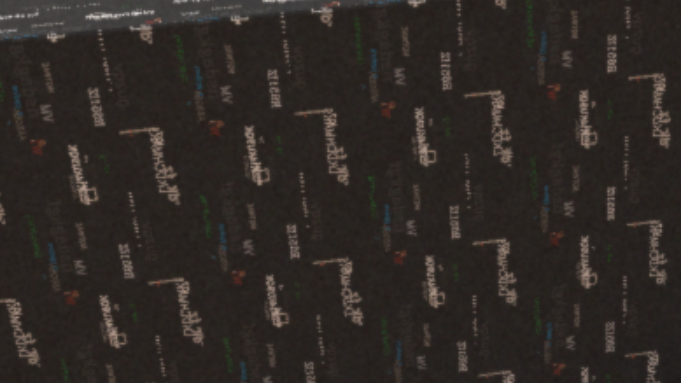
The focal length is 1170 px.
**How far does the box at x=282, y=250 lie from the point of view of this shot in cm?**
37.5 centimeters

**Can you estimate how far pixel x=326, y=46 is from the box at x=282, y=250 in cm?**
7.0 centimeters

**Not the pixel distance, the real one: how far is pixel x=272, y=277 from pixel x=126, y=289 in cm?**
4.6 centimeters

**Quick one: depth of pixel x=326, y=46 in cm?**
34.7 centimeters

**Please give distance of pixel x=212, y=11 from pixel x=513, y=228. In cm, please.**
11.8 centimeters

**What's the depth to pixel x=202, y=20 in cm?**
34.2 centimeters

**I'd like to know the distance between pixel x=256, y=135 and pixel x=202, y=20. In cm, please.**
3.9 centimeters

